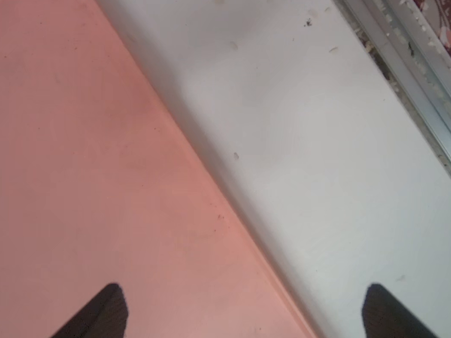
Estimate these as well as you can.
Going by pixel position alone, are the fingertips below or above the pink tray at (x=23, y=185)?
below
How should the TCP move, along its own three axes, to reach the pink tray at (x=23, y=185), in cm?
left: 14.3 cm, down: 2.3 cm and forward: 9.0 cm
